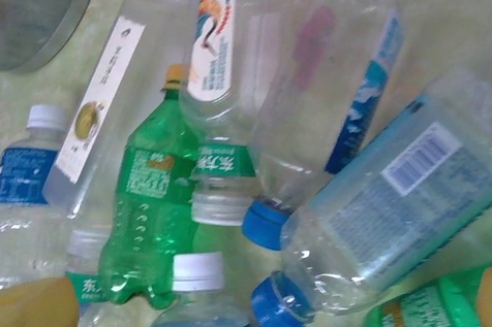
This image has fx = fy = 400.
Could a small leftward step, from the camera's view, help line the gripper up with the white cap at column 197, row 271?
a. no
b. yes
b
To push the white cap at column 197, row 271 away from the gripper, which side of it should your hand go on, left or right, as seen from the camera?
a. left
b. right
b
